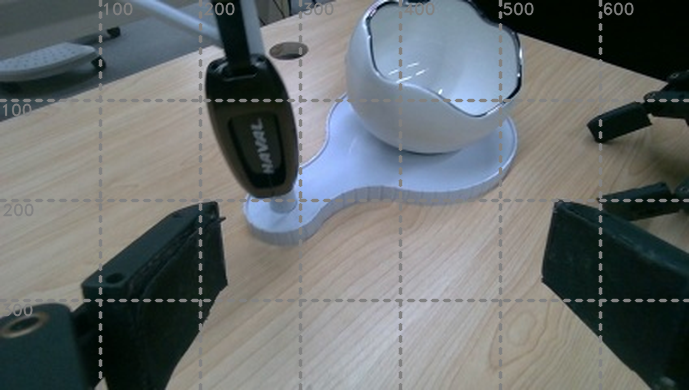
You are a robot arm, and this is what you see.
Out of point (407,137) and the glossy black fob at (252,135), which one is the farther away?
point (407,137)
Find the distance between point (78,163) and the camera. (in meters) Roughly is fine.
0.31
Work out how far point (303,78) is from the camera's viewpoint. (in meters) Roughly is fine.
0.40
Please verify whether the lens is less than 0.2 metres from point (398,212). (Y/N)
N
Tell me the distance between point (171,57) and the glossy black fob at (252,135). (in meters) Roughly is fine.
1.75
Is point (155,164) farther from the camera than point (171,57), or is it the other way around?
point (171,57)
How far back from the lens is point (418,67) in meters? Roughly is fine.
0.31
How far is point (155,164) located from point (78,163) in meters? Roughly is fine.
0.07
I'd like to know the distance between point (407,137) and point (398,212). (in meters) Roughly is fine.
0.06
